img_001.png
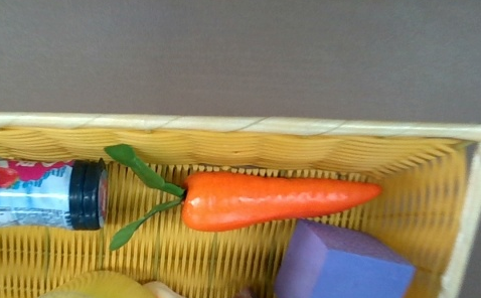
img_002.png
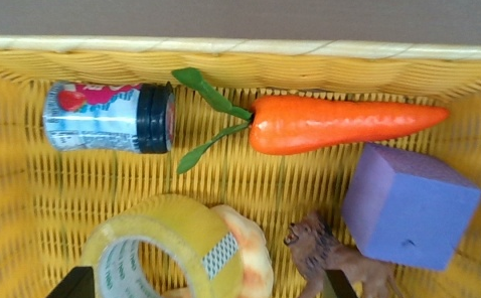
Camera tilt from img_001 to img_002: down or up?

down

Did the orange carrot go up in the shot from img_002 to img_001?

no

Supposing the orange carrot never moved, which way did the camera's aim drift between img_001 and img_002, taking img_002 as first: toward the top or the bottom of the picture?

the top

